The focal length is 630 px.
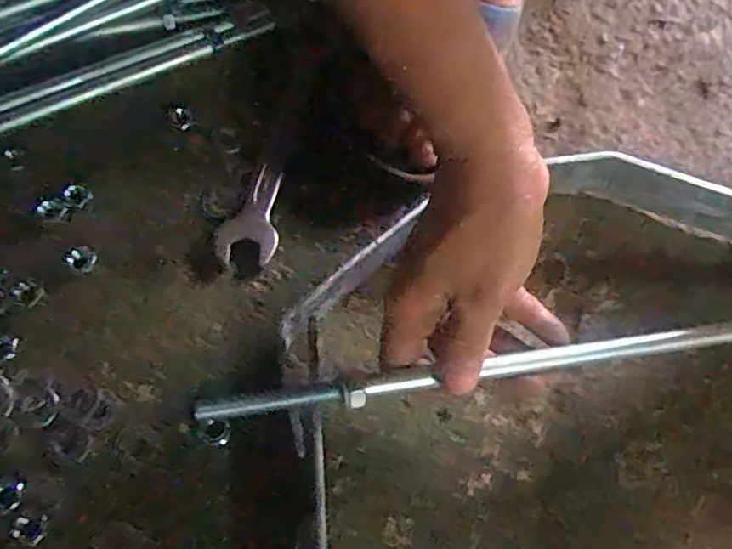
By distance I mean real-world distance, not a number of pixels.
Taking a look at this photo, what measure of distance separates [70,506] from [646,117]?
1.602 feet

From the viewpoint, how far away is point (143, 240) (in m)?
0.418

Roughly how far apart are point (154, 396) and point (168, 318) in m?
0.049

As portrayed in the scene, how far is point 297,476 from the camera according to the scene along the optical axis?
35.7 cm

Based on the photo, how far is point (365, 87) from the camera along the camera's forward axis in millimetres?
465

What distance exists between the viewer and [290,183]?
0.443 m

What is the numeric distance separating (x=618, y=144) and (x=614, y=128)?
15 millimetres

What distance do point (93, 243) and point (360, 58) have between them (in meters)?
0.233

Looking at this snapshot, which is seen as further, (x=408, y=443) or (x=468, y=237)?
(x=408, y=443)

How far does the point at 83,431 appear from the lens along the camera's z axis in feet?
1.202

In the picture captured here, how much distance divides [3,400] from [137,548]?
0.390 feet

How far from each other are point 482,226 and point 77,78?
0.326m

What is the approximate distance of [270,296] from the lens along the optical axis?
1.360 ft

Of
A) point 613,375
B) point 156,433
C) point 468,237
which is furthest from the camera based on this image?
point 613,375

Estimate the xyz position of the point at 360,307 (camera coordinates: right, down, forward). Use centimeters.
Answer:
(-0.3, 2.1, 41.0)

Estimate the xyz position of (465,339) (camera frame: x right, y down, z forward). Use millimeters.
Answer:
(50, 33, 315)

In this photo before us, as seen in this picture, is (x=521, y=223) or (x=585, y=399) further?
(x=585, y=399)

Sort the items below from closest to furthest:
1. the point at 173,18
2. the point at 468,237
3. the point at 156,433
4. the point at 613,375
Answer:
the point at 468,237
the point at 156,433
the point at 613,375
the point at 173,18

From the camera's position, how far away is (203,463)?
0.366 meters

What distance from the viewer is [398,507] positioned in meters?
0.364

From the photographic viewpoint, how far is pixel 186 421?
373 mm

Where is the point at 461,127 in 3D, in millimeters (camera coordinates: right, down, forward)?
(47, -73, 311)

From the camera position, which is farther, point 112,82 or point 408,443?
point 112,82
